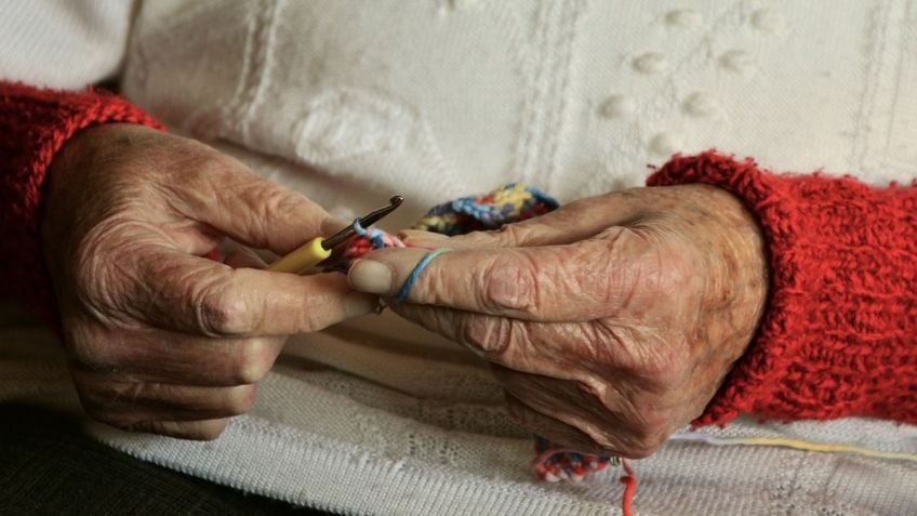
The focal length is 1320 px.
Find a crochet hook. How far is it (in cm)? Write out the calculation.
Pixel: (328, 243)
Edges: (273, 272), (403, 199)
Size in pixels = √((403 − 273)² + (272 − 199)²) = 149 px
Physical size ≈ 4.8 cm
Distance = focal length × physical size / size in pixels = 1320 × 4.8 / 149 = 42.5 cm
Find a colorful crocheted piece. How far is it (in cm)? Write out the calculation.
Pixel: (468, 222)
Edges: (444, 204), (581, 479)
Size in pixels = √((581 − 444)² + (479 − 204)²) = 307 px
Physical size ≈ 11.1 cm
Distance = focal length × physical size / size in pixels = 1320 × 11.1 / 307 = 47.7 cm
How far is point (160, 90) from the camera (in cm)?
56.3
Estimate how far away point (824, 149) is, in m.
0.497
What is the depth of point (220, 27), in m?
0.540
